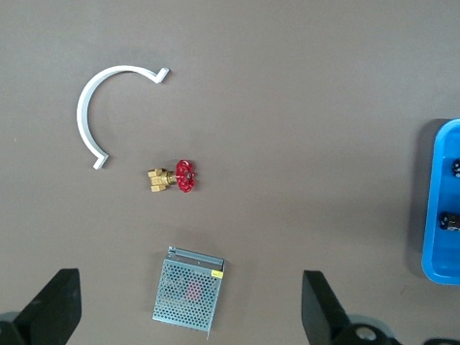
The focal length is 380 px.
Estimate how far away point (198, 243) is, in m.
0.642
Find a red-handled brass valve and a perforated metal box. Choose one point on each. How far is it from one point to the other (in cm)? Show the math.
Red-handled brass valve: at (163, 178), depth ≈ 60.7 cm
Perforated metal box: at (190, 278), depth ≈ 61.7 cm
Gap in the image plane ≈ 17.1 cm
Depth gap = 61.7 - 60.7 = 1.0 cm
Straight-line distance = √(gap in the image plane² + depth gap²) = √(17.1² + 1.0²) = 17.1 cm
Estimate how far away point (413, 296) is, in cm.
62.9
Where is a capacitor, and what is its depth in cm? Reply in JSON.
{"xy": [451, 222], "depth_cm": 58.2}
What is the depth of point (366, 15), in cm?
57.9
